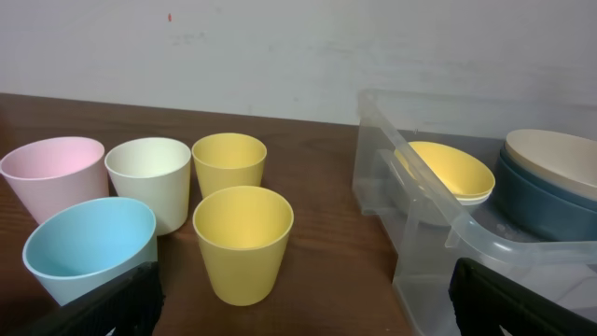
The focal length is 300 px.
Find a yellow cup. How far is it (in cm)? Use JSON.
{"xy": [243, 216], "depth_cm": 27.2}
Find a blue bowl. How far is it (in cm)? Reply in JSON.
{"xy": [554, 218], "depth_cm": 33.7}
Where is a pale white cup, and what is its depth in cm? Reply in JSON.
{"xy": [147, 162], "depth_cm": 32.5}
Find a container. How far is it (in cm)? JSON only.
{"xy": [438, 233], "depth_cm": 21.0}
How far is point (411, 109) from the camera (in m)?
0.385
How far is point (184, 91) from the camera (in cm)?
57.3
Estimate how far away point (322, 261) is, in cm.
31.2
